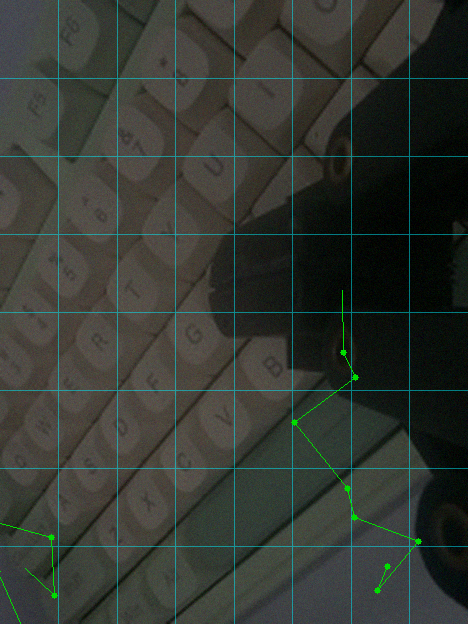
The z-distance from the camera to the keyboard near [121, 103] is 5.2 in.
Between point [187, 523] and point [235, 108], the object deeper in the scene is point [187, 523].
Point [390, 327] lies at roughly 2.5 in from the camera.
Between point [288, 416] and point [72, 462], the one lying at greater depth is point [72, 462].
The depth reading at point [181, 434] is 5.5 in.
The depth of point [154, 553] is 6.1 in.
